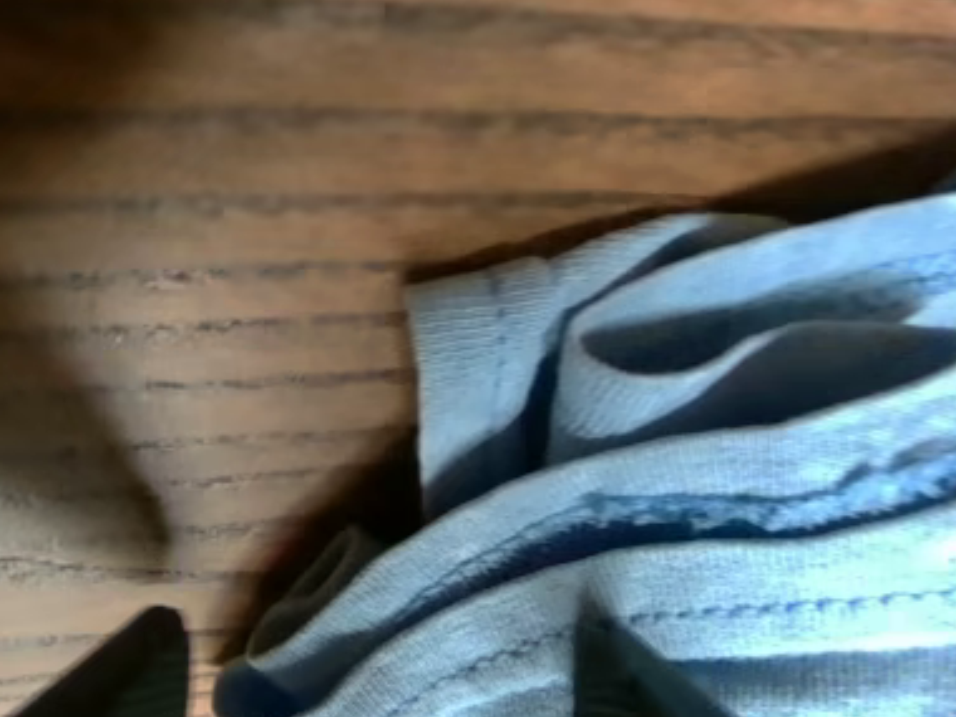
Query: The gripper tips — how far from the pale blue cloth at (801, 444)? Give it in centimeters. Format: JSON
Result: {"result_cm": 5.1}
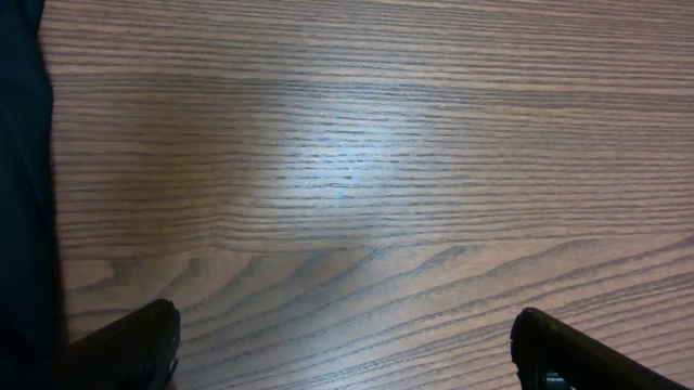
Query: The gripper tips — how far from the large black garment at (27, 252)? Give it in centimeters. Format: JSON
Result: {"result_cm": 15.0}
